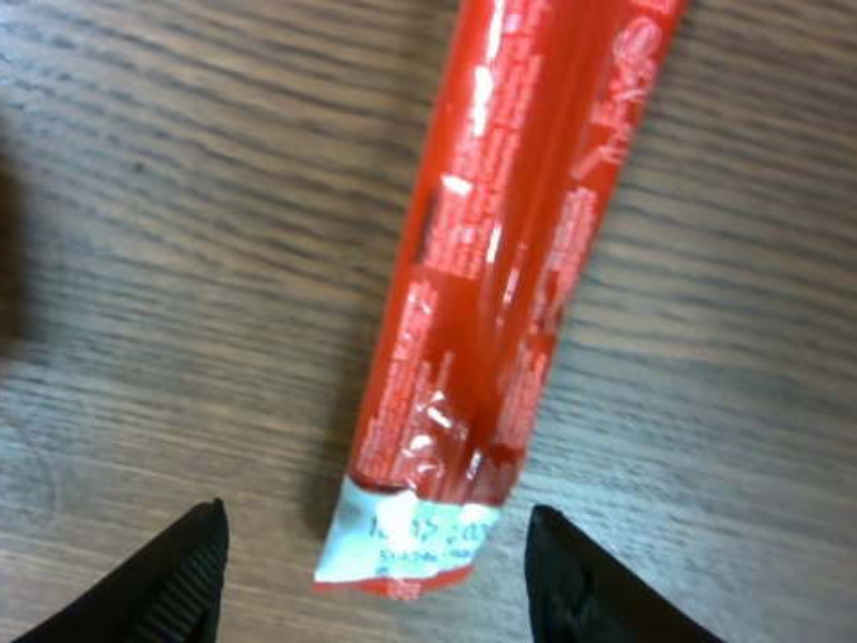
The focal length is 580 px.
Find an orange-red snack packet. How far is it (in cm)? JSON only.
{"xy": [556, 59], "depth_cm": 7.3}
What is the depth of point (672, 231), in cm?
9.4
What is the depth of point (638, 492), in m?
0.115
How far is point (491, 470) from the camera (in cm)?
9.6
